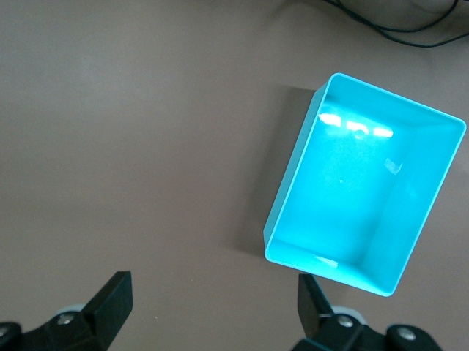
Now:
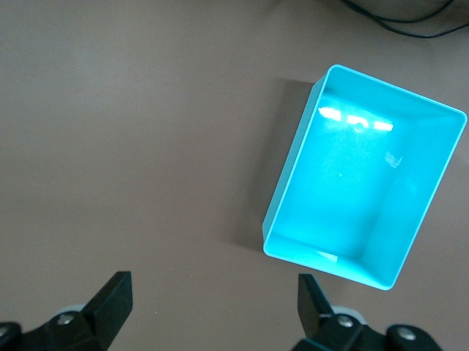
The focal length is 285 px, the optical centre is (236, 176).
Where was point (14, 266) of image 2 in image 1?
[15, 269]
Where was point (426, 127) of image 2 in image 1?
[426, 135]
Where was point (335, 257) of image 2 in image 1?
[336, 263]
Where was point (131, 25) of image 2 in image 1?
[136, 32]
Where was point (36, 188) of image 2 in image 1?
[38, 191]
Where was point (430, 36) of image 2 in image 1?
[430, 46]
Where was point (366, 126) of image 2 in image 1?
[367, 132]
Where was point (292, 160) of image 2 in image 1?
[294, 166]
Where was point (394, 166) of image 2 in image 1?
[394, 173]
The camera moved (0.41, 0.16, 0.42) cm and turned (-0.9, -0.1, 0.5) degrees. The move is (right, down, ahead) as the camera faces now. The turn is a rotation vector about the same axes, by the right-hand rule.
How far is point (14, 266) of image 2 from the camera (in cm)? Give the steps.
Same point in image 1: (15, 269)
Lens distortion: small
With the camera's turn undone = (15, 269) rotated by (0.9, 0.1, -0.5) degrees = (18, 266)
Disparity in x = 18 - 14 = 4 px, too small to triangulate
Depth by eye ≈ 55.2 cm
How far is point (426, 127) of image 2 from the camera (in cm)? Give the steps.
Same point in image 1: (426, 135)
Lens distortion: small
With the camera's turn undone = (426, 135) rotated by (0.9, 0.1, -0.5) degrees = (427, 129)
Disparity in y = 129 - 127 = 2 px, too small to triangulate
Depth by eye ≈ 52.0 cm
